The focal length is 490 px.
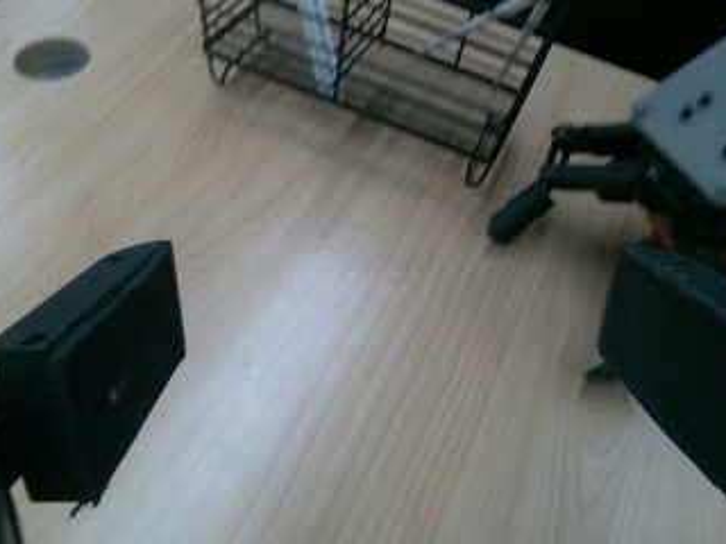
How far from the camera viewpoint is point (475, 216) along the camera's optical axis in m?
0.309

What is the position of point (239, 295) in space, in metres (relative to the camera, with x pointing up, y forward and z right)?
(-0.013, 0.259, -0.065)

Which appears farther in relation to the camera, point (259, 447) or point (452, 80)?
point (452, 80)

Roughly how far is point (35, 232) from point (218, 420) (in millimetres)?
151

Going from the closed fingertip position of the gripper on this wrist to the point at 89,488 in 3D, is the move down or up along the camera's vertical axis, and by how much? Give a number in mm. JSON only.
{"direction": "down", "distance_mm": 28}

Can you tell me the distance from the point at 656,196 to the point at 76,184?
318 mm

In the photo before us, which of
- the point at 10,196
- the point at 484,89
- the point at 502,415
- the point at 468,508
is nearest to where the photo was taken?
the point at 468,508

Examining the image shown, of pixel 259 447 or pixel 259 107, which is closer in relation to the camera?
pixel 259 447

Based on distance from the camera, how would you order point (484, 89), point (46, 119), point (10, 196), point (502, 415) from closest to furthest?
point (502, 415) → point (10, 196) → point (46, 119) → point (484, 89)

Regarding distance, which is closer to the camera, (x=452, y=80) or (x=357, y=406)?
(x=357, y=406)

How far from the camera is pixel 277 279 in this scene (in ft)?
0.877

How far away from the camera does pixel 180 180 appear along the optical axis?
0.978 feet

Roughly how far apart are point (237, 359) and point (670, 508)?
0.214 meters

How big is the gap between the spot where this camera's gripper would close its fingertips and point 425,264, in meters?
0.175

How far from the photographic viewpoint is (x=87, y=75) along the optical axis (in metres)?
0.341

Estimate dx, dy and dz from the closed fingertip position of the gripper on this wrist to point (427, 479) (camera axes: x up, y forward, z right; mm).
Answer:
(-91, 108, 20)

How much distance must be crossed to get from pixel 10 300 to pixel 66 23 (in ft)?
0.805

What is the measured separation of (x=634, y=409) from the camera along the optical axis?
25.0cm

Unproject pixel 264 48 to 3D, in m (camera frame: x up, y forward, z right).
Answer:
(0.169, 0.371, -0.075)

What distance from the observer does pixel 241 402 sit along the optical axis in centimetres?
22.9

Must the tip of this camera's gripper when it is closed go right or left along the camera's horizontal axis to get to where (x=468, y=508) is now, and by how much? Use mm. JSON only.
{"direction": "right", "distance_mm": 37}

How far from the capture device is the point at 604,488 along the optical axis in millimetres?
226

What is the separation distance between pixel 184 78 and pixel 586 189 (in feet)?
0.915

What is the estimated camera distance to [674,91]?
190mm

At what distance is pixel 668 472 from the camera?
23.4 cm

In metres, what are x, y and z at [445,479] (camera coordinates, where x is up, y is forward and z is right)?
(-0.093, 0.220, 0.037)

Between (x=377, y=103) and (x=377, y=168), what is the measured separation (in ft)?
0.198
